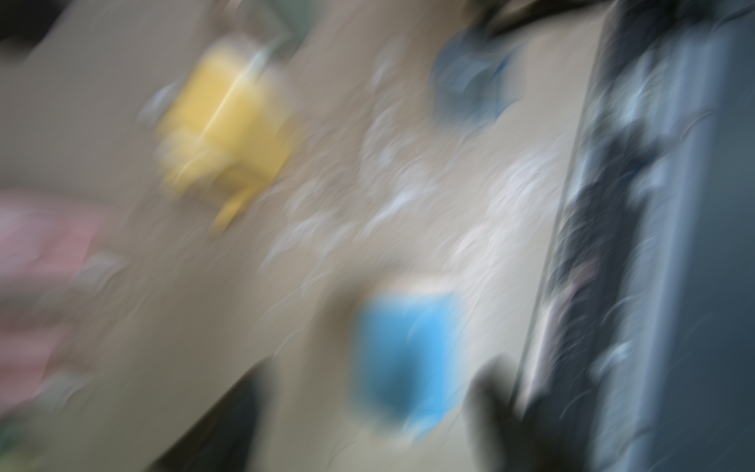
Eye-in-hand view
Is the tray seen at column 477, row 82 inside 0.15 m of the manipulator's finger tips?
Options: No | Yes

No

